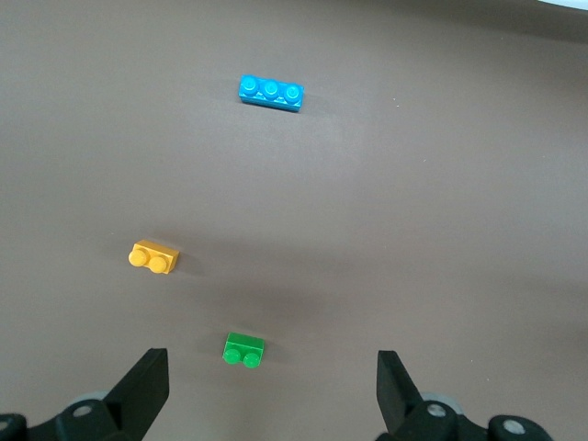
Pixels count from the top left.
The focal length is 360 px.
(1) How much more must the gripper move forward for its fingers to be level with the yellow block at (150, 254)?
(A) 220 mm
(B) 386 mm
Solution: B
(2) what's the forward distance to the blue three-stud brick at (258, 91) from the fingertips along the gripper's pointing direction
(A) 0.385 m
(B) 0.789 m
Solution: A
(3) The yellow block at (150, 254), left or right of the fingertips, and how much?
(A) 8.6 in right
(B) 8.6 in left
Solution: B
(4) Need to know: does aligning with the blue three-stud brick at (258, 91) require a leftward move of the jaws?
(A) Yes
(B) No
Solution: A
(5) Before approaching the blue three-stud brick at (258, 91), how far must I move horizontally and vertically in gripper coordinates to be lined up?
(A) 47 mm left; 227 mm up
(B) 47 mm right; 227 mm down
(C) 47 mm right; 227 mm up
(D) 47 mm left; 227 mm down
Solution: A
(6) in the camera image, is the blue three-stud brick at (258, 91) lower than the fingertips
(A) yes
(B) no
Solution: B
